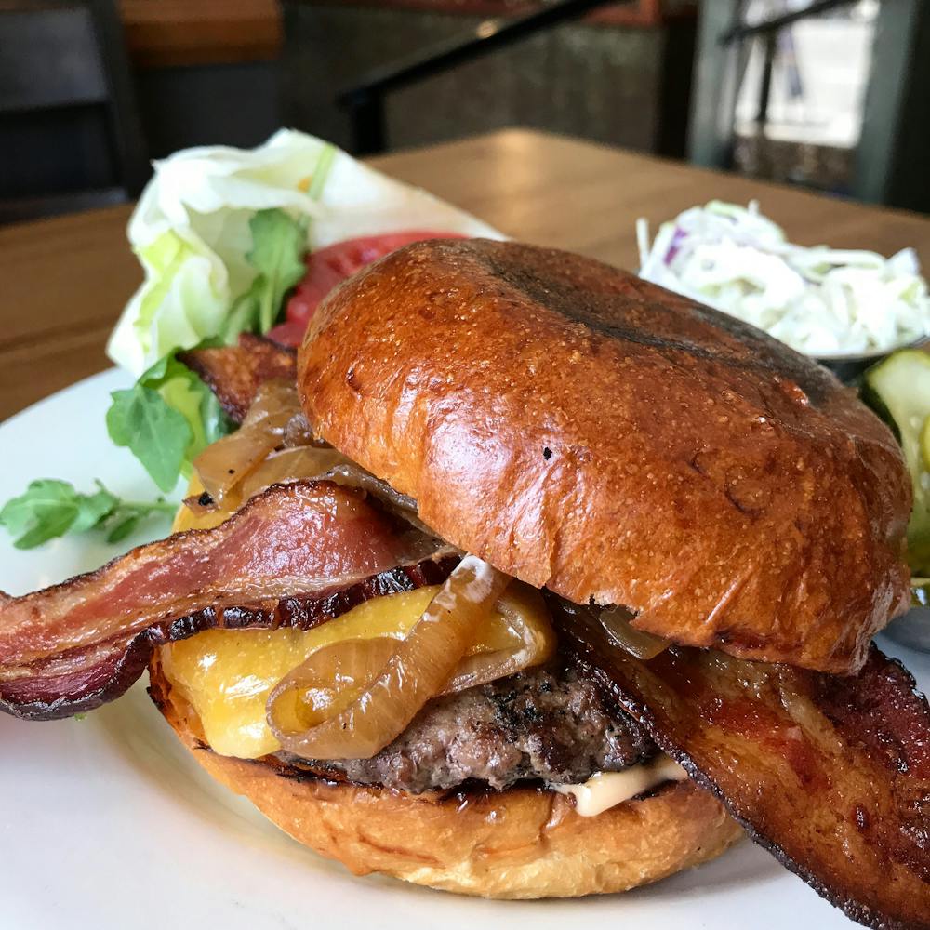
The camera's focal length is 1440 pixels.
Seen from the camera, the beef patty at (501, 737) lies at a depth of 25.3 centimetres.
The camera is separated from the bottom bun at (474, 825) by 25.7 centimetres.
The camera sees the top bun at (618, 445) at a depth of 23.8 centimetres.
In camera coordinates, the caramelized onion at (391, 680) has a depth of 24.6 centimetres.
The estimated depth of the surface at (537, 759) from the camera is 25.3 centimetres.
